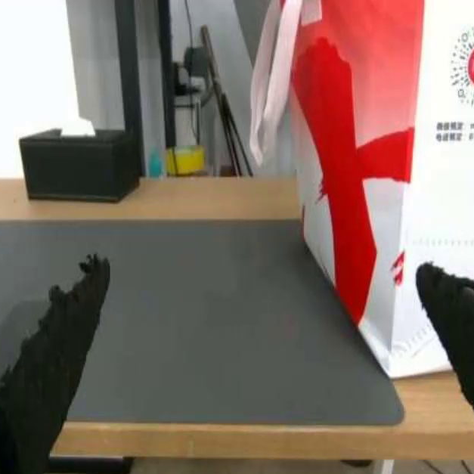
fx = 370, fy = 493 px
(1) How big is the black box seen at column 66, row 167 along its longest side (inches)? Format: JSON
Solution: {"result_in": 9.0}
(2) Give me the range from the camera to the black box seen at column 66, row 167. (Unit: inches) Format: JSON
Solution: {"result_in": 28.7}
